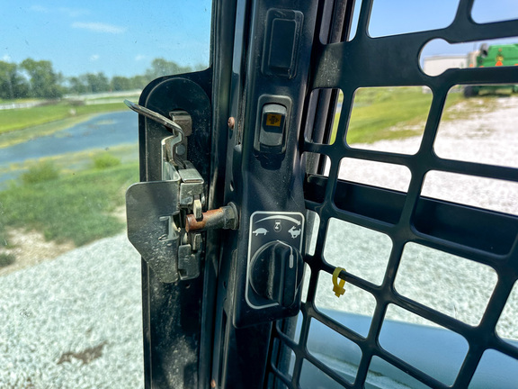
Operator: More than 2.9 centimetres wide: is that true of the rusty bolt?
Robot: no
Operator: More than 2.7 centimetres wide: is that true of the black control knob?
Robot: yes
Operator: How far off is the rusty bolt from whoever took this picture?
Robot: 28.5 centimetres
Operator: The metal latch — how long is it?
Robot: 13.1 centimetres
